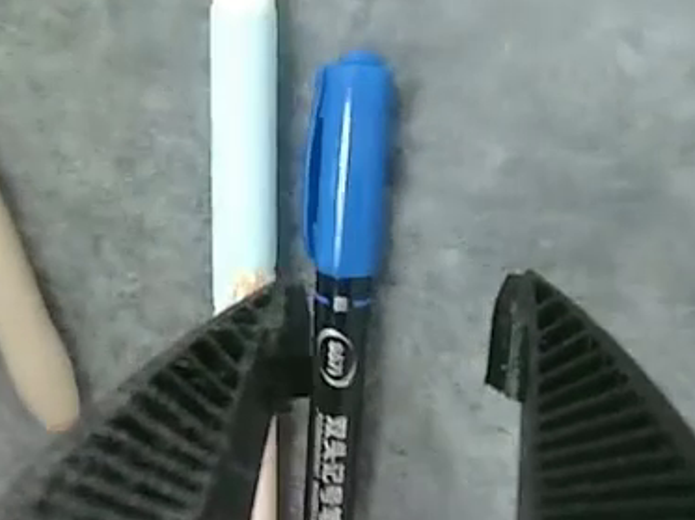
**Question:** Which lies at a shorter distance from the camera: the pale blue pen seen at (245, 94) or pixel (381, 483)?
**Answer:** pale blue pen seen at (245, 94)

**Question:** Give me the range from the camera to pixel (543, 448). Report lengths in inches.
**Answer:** 4

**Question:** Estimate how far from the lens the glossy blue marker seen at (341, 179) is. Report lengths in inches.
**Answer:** 6

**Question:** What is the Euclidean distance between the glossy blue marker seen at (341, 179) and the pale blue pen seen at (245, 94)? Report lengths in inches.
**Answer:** 1

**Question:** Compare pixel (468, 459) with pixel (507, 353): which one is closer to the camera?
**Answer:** pixel (507, 353)

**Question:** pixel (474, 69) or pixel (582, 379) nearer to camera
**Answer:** pixel (582, 379)

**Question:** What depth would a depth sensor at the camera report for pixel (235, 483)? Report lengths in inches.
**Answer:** 4

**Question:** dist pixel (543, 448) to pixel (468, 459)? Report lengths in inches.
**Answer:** 3

